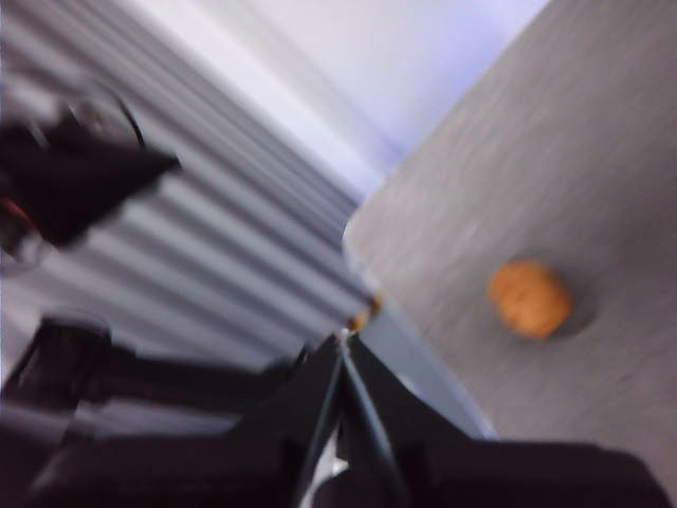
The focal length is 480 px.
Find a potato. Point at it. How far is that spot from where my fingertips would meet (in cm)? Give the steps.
Where the fingertips would meet: at (346, 344), depth ≈ 13.4 cm
Potato: at (529, 298), depth ≈ 45.4 cm
Forward = object depth - fingertip depth = 45.4 - 13.4 = 32.0 cm
Right of the fingertips ≈ 17.3 cm
Down from the fingertips ≈ 1.8 cm
Straight-line distance = √(forward² + right² + down²) = √(32.0² + 17.3² + 1.8²) = 36.4 cm
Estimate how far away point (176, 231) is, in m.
1.447
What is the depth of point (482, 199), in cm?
64.8
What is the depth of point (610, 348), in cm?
42.9
